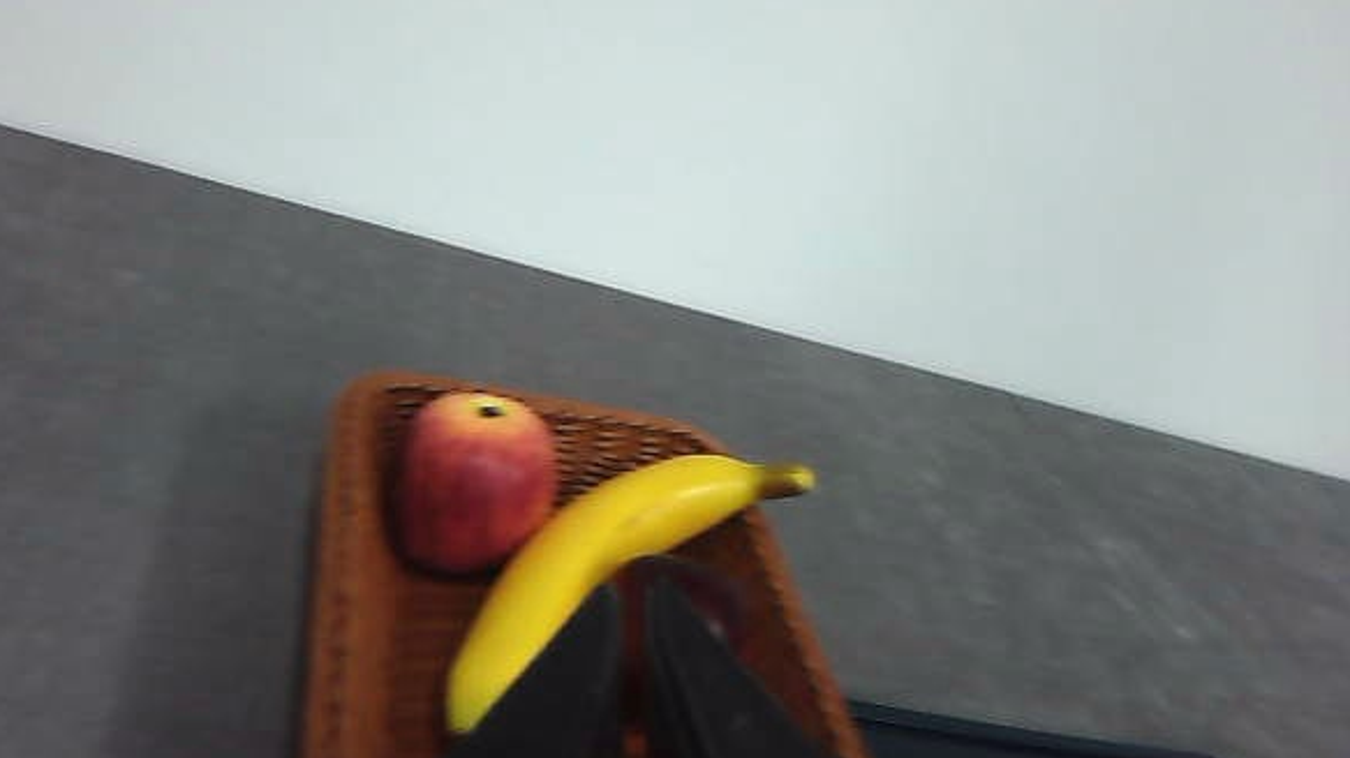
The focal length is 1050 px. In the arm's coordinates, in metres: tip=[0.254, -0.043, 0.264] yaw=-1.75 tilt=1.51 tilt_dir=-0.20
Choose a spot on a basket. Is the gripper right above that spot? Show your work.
Basket: at (352, 685)
Where the gripper would land: below the image
Offset right in the image ≈ -0.036 m
Offset up in the image ≈ 0.159 m
Image right, in the arm's axes = (cos(yaw), sin(yaw)) = (cos(-1.75), sin(-1.75)) = (-0.178, -0.984)
Image up, in the arm's axes = (-sin(yaw), cos(yaw)) = (0.984, -0.178)
Move = offset right × image right + offset up × image up = -0.036 × (-0.178, -0.984) + 0.159 × (0.984, -0.178) = (0.163, 0.007) m
Target = tip + move = (0.254, -0.043) + (0.163, 0.007) = (0.417, -0.036) m
Length of the move = √(0.163² + 0.007²) = 0.163 m
Lined up (within 0.02 m)? 0.163 ≥ 0.02, so no
